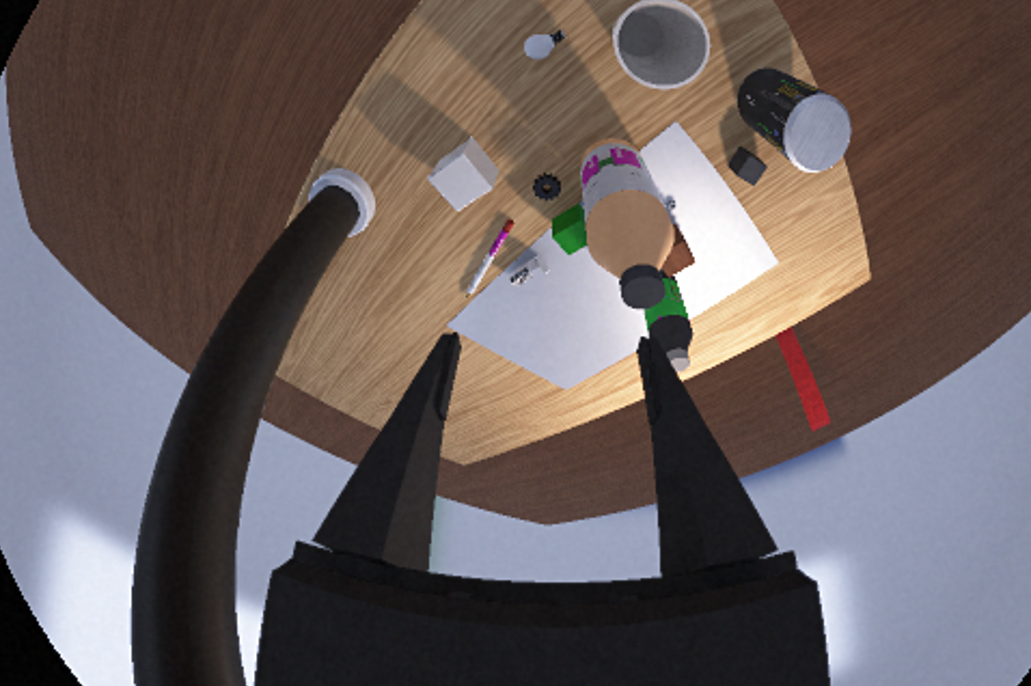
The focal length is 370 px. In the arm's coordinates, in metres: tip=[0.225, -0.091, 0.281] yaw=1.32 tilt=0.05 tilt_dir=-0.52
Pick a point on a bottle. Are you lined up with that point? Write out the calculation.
Bottle: at (626, 221)
Going straight down, the gripper lands at: (557, 114)
Offset right in the image ≈ 0.052 m
Offset up in the image ≈ -0.032 m
Image right, in the arm's axes = (cos(yaw), sin(yaw)) = (cos(1.32), sin(1.32)) = (0.248, 0.969)
Image up, in the arm's axes = (-sin(yaw), cos(yaw)) = (-0.969, 0.248)
Move = offset right · image right + offset up · image up = 0.052 · (0.248, 0.969) + (-0.032) · (-0.969, 0.248) = (0.044, 0.042) m
New position = tip + move = (0.225, -0.091) + (0.044, 0.042) = (0.269, -0.049) m
Length of the move = √(0.044² + 0.042²) = 0.061 m
Lined up (within 0.02 m)? 0.061 ≥ 0.02, so no
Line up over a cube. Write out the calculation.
Cube: at (464, 175)
Going straight down, the gripper lands at: (557, 114)
Offset right in the image ≈ -0.089 m
Offset up in the image ≈ -0.049 m
Image right, in the arm's axes = (cos(yaw), sin(yaw)) = (cos(1.32), sin(1.32)) = (0.248, 0.969)
Image up, in the arm's axes = (-sin(yaw), cos(yaw)) = (-0.969, 0.248)
Move = offset right · image right + offset up · image up = -0.089 · (0.248, 0.969) + (-0.049) · (-0.969, 0.248) = (0.025, -0.098) m
New position = tip + move = (0.225, -0.091) + (0.025, -0.098) = (0.250, -0.189) m
Length of the move = √(0.025² + (-0.098)²) = 0.101 m
Lined up before the move (within 0.02 m)? 0.101 ≥ 0.02, so no
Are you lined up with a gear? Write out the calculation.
Gear: at (546, 182)
Going straight down, the gripper lands at: (557, 114)
Offset right in the image ≈ -0.010 m
Offset up in the image ≈ -0.075 m
Image right, in the arm's axes = (cos(yaw), sin(yaw)) = (cos(1.32), sin(1.32)) = (0.248, 0.969)
Image up, in the arm's axes = (-sin(yaw), cos(yaw)) = (-0.969, 0.248)
Move = offset right · image right + offset up · image up = -0.010 · (0.248, 0.969) + (-0.075) · (-0.969, 0.248) = (0.070, -0.028) m
New position = tip + move = (0.225, -0.091) + (0.070, -0.028) = (0.295, -0.119) m
Length of the move = √(0.070² + (-0.028)²) = 0.075 m
Lined up (within 0.02 m)? 0.075 ≥ 0.02, so no
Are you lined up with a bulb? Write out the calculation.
Bulb: at (542, 44)
Going straight down, the gripper lands at: (557, 114)
Offset right in the image ≈ -0.015 m
Offset up in the image ≈ 0.076 m
Image right, in the arm's axes = (cos(yaw), sin(yaw)) = (cos(1.32), sin(1.32)) = (0.248, 0.969)
Image up, in the arm's axes = (-sin(yaw), cos(yaw)) = (-0.969, 0.248)
Move = offset right · image right + offset up · image up = -0.015 · (0.248, 0.969) + 0.076 · (-0.969, 0.248) = (-0.077, 0.004) m
New position = tip + move = (0.225, -0.091) + (-0.077, 0.004) = (0.148, -0.087) m
Length of the move = √((-0.077)² + 0.004²) = 0.077 m
Lined up (within 0.02 m)? 0.077 ≥ 0.02, so no
